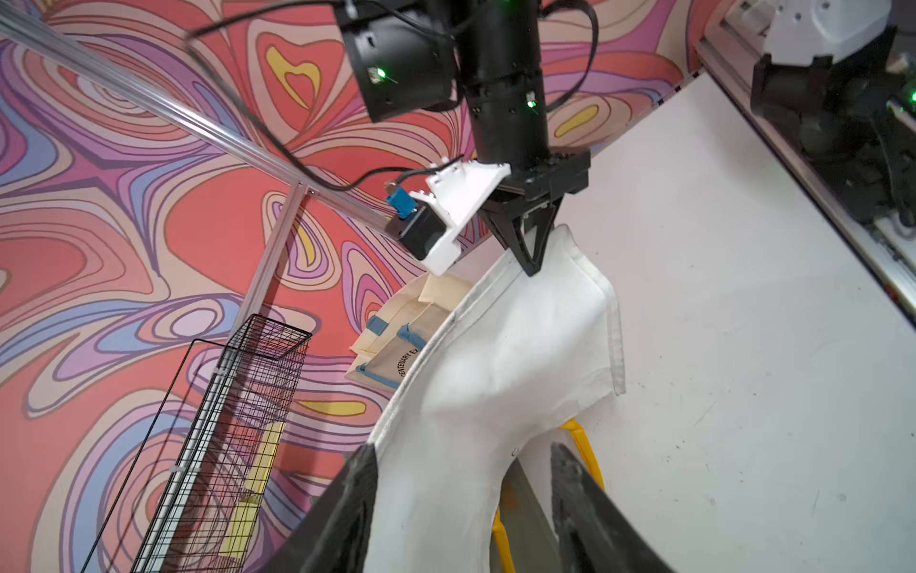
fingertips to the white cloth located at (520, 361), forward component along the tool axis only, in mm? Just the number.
168
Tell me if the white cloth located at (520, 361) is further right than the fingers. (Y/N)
Y
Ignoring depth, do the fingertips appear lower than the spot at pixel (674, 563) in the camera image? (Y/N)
N
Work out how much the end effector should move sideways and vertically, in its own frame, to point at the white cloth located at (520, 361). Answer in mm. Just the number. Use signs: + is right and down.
(55, 105)
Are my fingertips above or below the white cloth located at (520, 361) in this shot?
below
